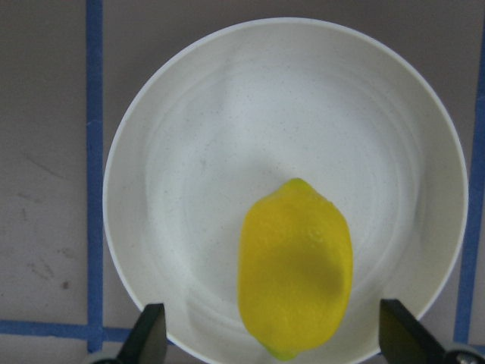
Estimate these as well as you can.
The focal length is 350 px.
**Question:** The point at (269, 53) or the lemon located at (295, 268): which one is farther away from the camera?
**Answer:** The point at (269, 53).

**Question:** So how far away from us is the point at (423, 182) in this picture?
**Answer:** 0.202 m.

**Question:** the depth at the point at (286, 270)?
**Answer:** 0.162 m.

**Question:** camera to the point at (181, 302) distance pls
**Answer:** 0.209 m.

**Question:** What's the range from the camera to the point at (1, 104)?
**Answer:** 0.210 m.

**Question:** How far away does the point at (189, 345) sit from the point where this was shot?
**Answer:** 0.199 m.

